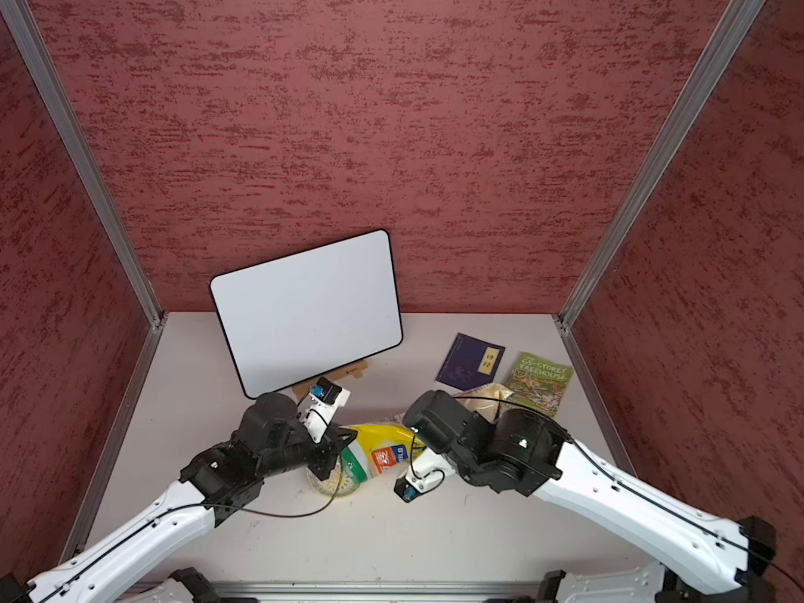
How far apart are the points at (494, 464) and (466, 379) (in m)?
0.646
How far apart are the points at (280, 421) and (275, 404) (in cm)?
3.0
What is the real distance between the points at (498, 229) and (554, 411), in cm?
45.3
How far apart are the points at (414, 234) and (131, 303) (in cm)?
76.9
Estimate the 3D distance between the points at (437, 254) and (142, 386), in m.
0.819
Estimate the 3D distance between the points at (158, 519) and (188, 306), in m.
0.879
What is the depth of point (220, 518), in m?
0.529
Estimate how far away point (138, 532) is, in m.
0.467
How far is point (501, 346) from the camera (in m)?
1.158
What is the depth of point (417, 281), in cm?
118.1
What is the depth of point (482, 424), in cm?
51.6
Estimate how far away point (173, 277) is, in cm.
117.2
